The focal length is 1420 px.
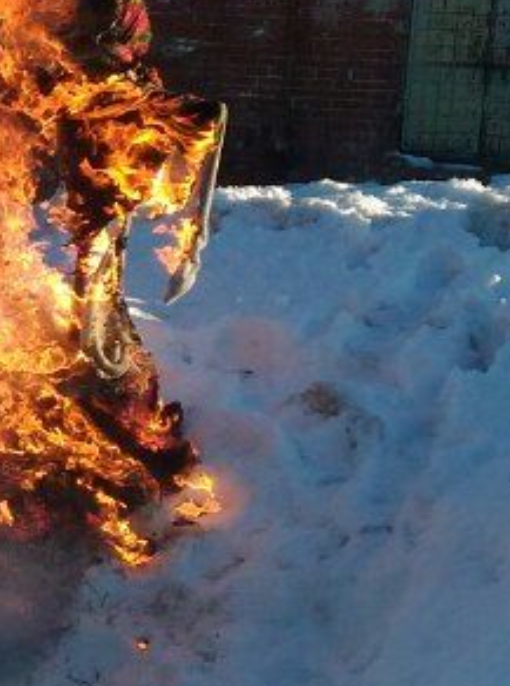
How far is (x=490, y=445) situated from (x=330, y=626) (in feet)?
3.29

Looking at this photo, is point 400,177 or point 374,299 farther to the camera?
point 400,177

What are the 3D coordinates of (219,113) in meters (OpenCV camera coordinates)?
(-0.13, -0.87, 5.35)

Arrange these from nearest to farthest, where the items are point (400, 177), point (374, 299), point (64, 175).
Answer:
1. point (64, 175)
2. point (374, 299)
3. point (400, 177)

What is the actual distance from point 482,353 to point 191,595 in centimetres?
185

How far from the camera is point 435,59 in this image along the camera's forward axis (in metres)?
11.8

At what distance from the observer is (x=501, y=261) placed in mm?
7117

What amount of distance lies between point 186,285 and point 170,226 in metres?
2.68

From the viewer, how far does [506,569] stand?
4.91 metres

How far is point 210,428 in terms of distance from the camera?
6251mm

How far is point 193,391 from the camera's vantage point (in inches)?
254

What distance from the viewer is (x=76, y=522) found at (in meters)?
5.74

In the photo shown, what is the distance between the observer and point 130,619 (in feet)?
17.8

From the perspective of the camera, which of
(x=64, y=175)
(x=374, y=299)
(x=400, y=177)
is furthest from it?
(x=400, y=177)

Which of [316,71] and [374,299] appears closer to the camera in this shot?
[374,299]

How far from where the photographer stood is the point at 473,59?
38.5 ft

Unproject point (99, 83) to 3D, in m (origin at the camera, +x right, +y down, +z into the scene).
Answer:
(-0.57, -0.97, 5.20)

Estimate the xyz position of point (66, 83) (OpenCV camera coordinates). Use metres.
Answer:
(-0.70, -0.97, 5.22)

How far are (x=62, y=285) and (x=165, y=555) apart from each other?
4.08 ft

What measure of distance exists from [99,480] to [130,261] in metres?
2.32

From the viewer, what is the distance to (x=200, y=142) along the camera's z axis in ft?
17.5

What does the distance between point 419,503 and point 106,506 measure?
1240mm
